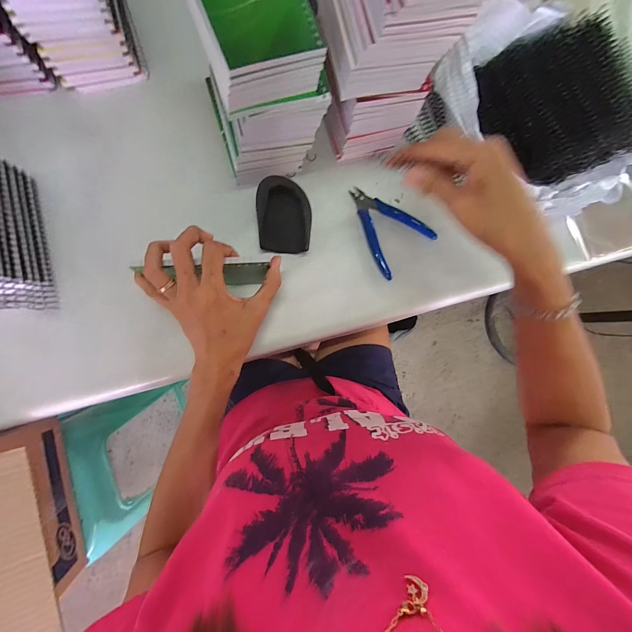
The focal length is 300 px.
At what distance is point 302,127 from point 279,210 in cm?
8.7

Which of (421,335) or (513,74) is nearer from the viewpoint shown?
(513,74)

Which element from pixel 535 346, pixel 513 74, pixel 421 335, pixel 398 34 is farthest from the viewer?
pixel 421 335

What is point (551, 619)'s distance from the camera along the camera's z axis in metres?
0.15

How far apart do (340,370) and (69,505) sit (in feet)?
1.71

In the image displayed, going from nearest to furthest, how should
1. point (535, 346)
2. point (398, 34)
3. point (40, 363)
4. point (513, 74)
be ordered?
1. point (398, 34)
2. point (535, 346)
3. point (40, 363)
4. point (513, 74)

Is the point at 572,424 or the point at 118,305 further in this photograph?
the point at 118,305

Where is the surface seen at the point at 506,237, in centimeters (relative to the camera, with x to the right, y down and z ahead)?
(15.0, -6.2, 24.0)

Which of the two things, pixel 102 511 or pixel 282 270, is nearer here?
pixel 282 270

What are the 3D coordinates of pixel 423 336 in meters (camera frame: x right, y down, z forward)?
(0.425, 0.080, 1.204)

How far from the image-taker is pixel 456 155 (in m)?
0.24

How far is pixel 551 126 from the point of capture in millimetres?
367

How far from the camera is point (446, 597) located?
0.520ft

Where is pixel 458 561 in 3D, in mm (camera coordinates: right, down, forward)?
(82, 141, 175)

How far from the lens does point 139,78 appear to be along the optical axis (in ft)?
1.19

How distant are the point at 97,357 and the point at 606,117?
0.65 metres

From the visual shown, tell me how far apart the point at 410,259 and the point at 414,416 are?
94.0cm

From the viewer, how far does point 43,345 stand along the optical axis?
338 mm

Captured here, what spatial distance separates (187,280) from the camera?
27.9cm

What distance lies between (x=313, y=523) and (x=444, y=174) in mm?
287

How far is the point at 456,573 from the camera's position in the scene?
0.555 ft

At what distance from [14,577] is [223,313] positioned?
0.35 meters

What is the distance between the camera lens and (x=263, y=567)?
0.610 feet
